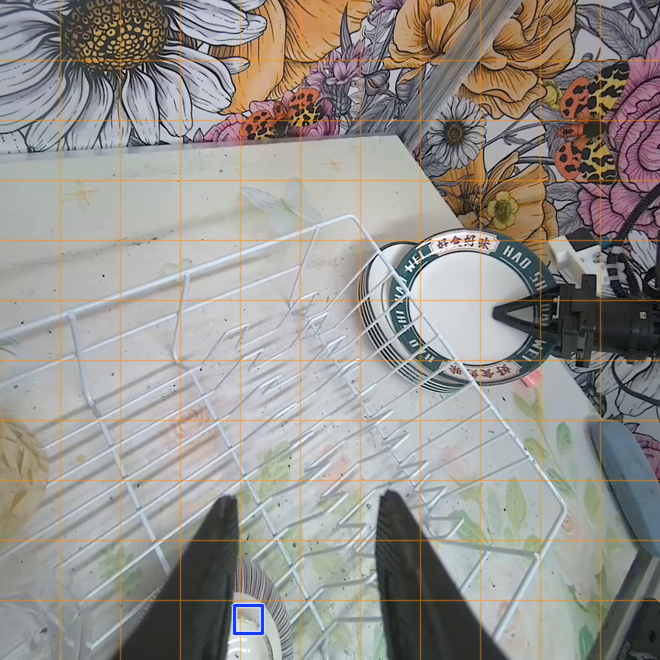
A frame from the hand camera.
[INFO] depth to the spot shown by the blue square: 25 cm
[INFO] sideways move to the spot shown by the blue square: 4 cm left
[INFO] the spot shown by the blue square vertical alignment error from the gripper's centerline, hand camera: 19 cm down
